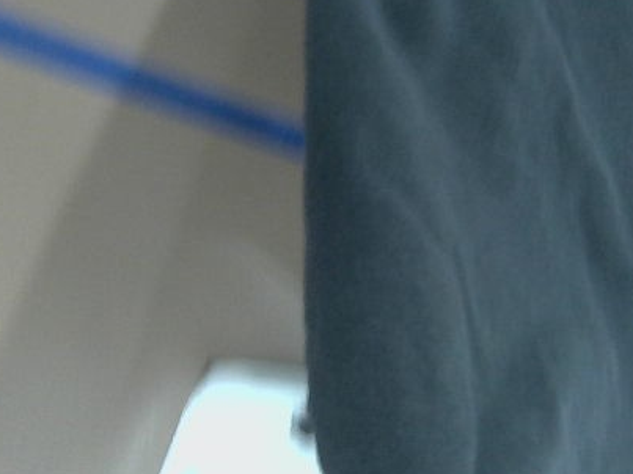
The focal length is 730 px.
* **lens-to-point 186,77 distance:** 23.1 centimetres
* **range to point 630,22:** 24.6 centimetres
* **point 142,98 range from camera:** 22.8 centimetres
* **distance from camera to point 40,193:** 23.3 centimetres
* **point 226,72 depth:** 23.5 centimetres
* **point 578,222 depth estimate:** 24.2 centimetres
